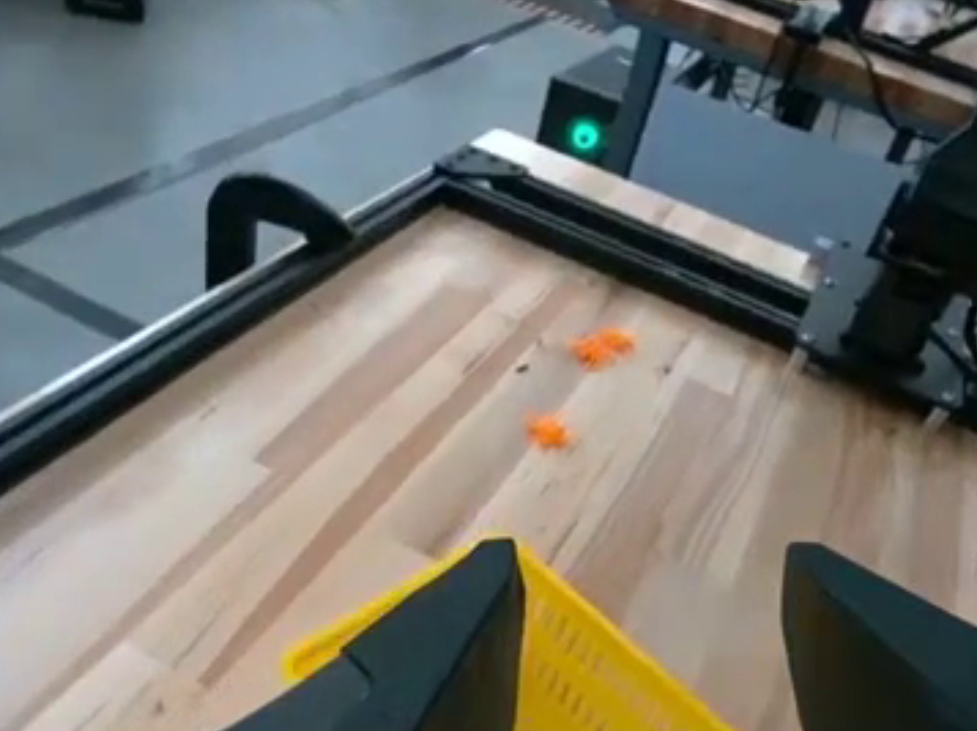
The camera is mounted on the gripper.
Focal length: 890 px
| TCP correction for the yellow tray @ [606, 688] (metres) | left by 0.002; down by 0.164 |
| the yellow tray @ [606, 688] observed depth (metres) | 0.359 |
